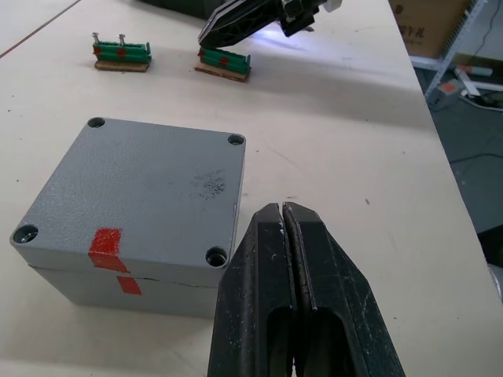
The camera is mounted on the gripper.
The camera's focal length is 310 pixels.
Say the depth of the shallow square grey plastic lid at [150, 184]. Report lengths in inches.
Depth: 4.9 in.

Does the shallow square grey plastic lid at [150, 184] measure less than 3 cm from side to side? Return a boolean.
False

